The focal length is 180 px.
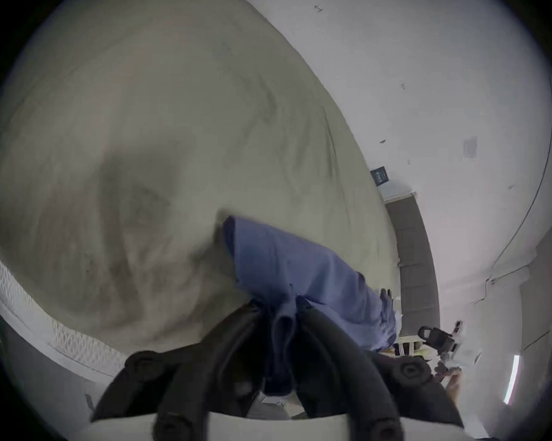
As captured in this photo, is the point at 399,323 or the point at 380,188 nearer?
the point at 399,323

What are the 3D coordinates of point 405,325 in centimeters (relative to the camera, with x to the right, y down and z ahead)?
(80.8, 65.6, 76.5)

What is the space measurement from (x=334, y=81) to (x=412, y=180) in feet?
3.478

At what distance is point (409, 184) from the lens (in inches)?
49.07

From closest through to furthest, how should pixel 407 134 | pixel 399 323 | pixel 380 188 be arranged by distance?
pixel 399 323 < pixel 407 134 < pixel 380 188

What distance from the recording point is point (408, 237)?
42.39 inches

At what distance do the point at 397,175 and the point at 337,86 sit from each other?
0.880 metres

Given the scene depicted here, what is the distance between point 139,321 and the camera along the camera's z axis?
0.211 feet

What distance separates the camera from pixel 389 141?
1013 mm

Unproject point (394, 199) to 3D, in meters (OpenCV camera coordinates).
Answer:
(1.071, -0.199, 1.345)

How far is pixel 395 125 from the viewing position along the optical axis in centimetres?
89.9

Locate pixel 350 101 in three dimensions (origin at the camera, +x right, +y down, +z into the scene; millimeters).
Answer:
(462, -755, 873)

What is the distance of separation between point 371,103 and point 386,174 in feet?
2.075

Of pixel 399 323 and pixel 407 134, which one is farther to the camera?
pixel 407 134

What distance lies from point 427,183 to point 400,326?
1234 millimetres

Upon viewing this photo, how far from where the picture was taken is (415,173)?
3.748ft

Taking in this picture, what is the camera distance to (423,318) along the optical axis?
713 millimetres

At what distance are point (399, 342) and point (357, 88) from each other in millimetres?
1589

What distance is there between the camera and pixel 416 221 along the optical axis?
110.0 centimetres

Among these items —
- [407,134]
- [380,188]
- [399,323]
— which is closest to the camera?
[399,323]

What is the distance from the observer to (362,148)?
3.709 ft

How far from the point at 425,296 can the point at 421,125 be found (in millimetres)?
1162
